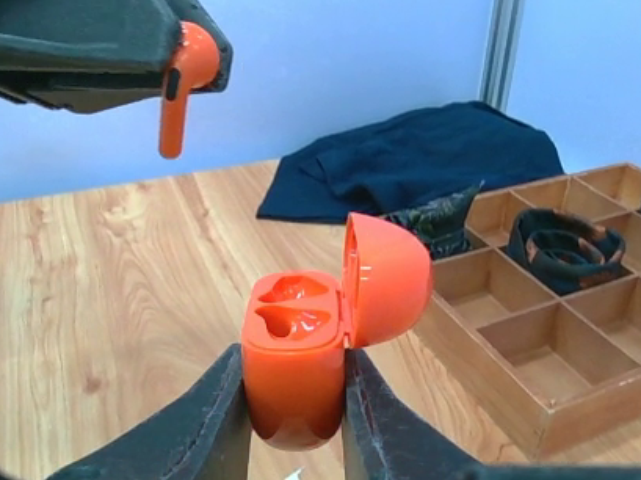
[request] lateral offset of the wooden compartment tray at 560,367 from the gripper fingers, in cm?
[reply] Close to 19 centimeters to the right.
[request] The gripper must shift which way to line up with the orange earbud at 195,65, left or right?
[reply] Left, I think.
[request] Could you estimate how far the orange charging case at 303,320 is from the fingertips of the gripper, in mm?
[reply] approx 27 millimeters
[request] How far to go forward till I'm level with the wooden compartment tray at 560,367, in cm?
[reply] 17 centimeters from the fingertips.
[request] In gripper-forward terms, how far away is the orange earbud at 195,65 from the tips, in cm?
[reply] About 5 centimeters along the axis.
